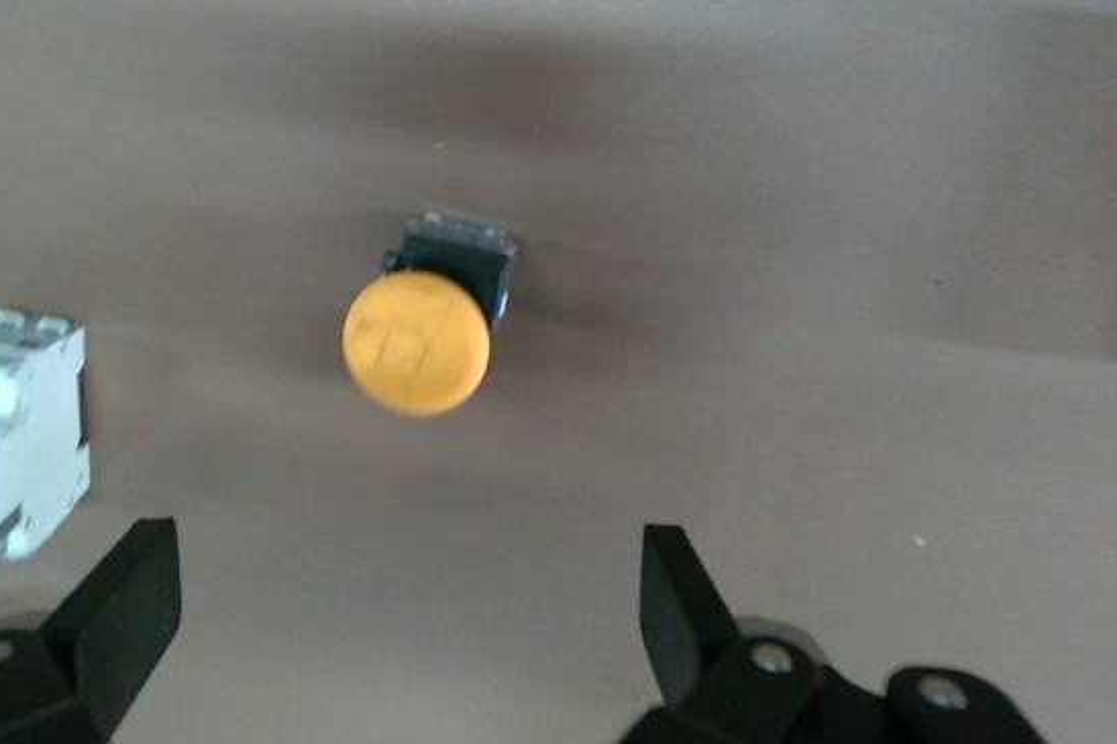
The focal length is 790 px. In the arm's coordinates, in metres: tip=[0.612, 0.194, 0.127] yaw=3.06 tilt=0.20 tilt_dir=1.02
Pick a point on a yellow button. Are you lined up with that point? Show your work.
Yellow button: pixel (416, 345)
Where the gripper would land: (468, 320)
Gap right in the image ~ -0.007 m
Gap up in the image ~ 0.024 m (measured parallel to the ground, though from here the point appears below the landing spot)
Image right, in the arm's axes = (cos(yaw), sin(yaw)) = (cos(3.06), sin(3.06)) = (-0.997, 0.082)
Image up, in the arm's axes = (-sin(yaw), cos(yaw)) = (-0.082, -0.997)
Move = gap right * image right + gap up * image up = -0.007 * (-0.997, 0.082) + 0.024 * (-0.082, -0.997) = (0.005, -0.025) m
Target = tip + move = (0.612, 0.194) + (0.005, -0.025) = (0.617, 0.169) m
Distance to move = sqrt(0.005**2 + (-0.025)**2) = 0.025 m
Lined up (within 0.02 m)? 0.025 >= 0.02, so no
